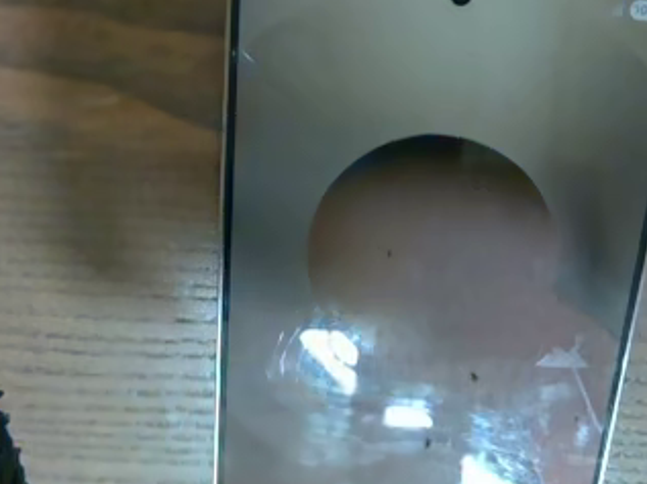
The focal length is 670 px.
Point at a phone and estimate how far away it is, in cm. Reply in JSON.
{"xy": [450, 88], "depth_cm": 12.1}
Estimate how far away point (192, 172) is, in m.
0.126
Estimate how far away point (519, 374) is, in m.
0.134
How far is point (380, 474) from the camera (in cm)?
13.9
